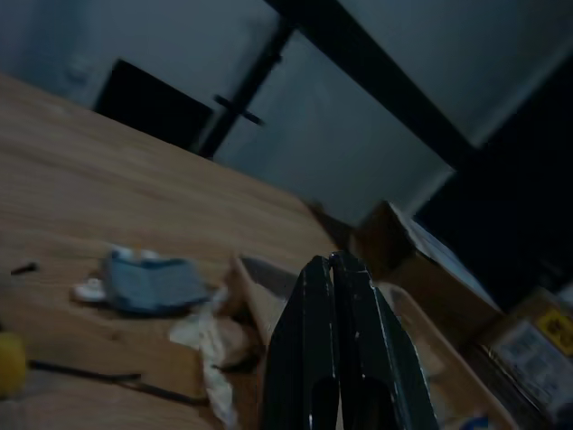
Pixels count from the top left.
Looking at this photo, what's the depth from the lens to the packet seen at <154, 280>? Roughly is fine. It's about 0.29 m away.
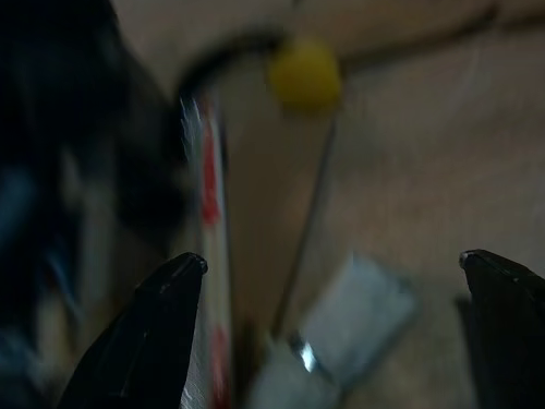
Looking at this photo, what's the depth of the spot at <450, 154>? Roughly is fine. It's about 0.16 m away.
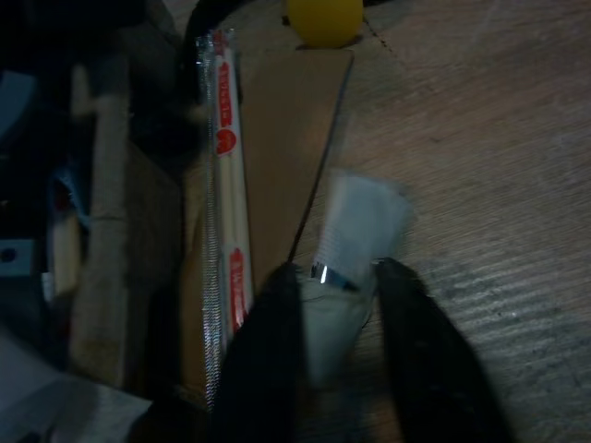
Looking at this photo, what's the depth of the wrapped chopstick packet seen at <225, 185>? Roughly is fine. It's about 0.14 m away.
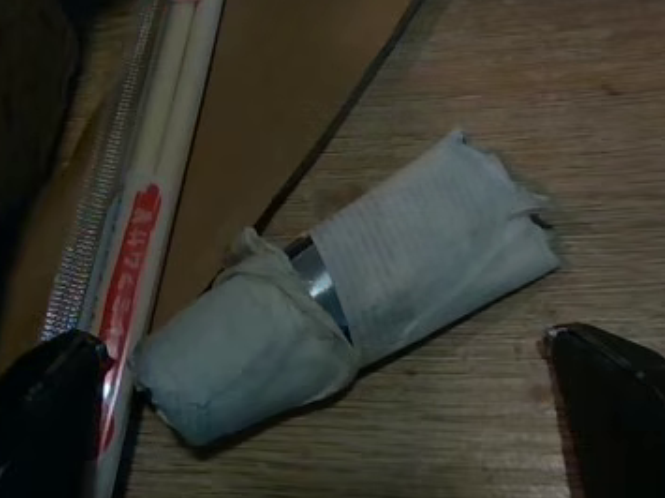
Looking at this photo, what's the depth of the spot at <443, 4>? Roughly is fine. It's about 0.15 m away.
